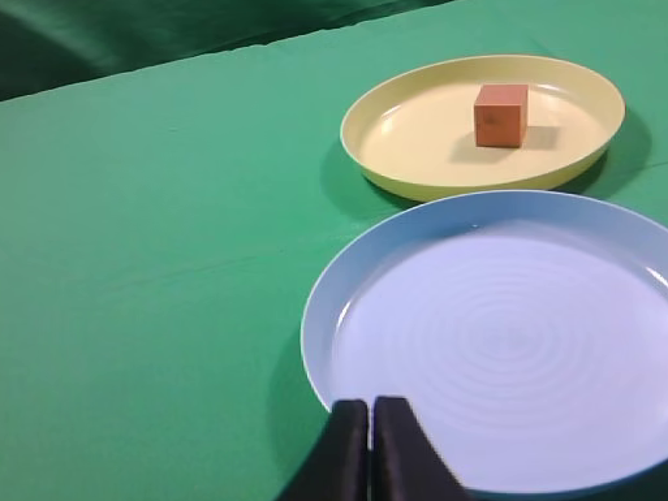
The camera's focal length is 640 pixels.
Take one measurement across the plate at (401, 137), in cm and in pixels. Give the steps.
Actual size ≈ 19.5 cm
Edge pixels: (341, 140), (625, 111)
Size in pixels = √((625 − 341)² + (140 − 111)²) = 285 px
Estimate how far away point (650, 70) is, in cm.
51.7
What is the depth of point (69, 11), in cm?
74.1
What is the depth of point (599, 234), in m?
0.35
